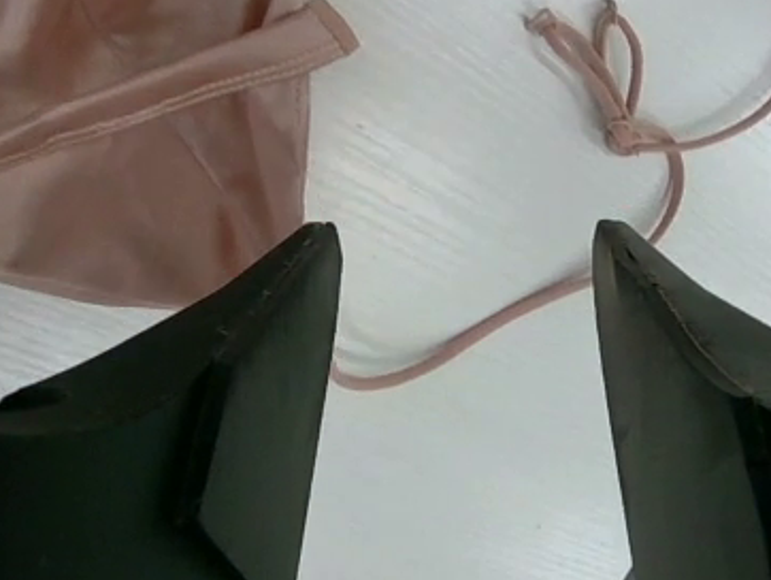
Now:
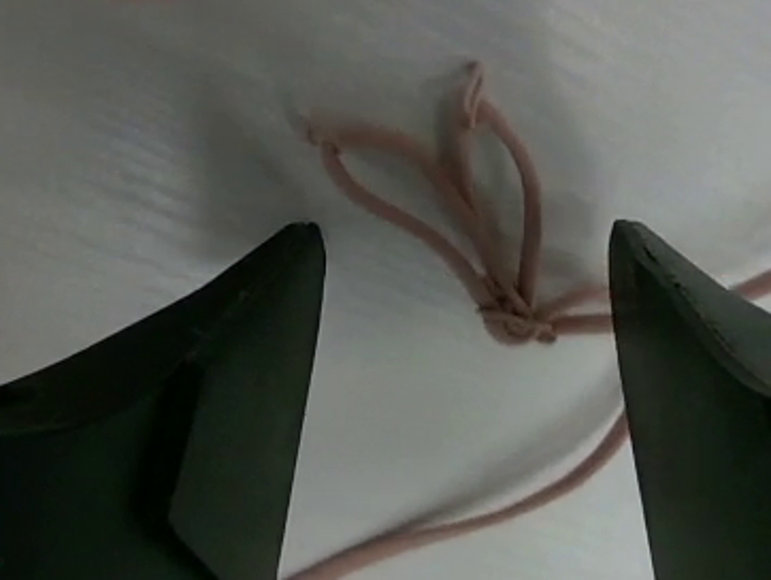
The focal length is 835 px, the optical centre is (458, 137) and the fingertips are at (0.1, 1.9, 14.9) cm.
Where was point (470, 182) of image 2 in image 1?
[607, 56]
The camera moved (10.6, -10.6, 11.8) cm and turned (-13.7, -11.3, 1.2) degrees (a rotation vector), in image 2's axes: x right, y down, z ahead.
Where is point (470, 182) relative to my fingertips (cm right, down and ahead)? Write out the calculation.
Match in image 1: (607, 56)
Lens distortion: small
Corrected for the turn = (607, 56) rotated by (13.7, 11.3, -1.2) degrees = (796, -172)
Parallax in y = -172 - 182 = -354 px
Pixels from centre = -172 - 137 = -309 px
Depth = (focal length * move down - pixels from centre * move ahead) / parallax = (835 * (-10.6) - (-309) * 11.8) / (-354) = (-8851 - (-3646.2)) / (-354) = -5204.8 / (-354) = 14.7 cm
Right of the camera = (x - centre x) * depth / focal length = (470 - 458) * 14.7 / 835 = 0.2 cm
Down from the camera = (y - centre y) * depth / focal length = (182 - 137) * 14.7 / 835 = 0.8 cm
Offset = (right, down, depth) - fingertips = (0.2, 0.8, 14.7) - (0.1, 1.9, 14.9) = (0.1, -1.1, -0.2) cm
Between the fingers? maybe
